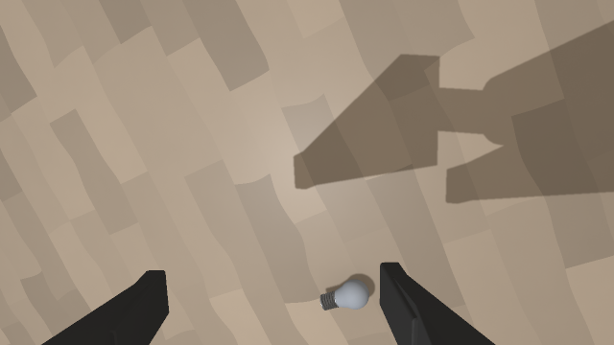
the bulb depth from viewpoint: 10 in
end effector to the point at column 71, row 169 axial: 7 in
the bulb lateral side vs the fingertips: Right
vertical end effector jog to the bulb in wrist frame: 2 in down
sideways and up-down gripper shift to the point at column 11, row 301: 11 in left, 4 in down
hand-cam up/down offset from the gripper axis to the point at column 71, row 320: 5 in down
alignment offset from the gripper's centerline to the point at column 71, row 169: 7 in left, 1 in up
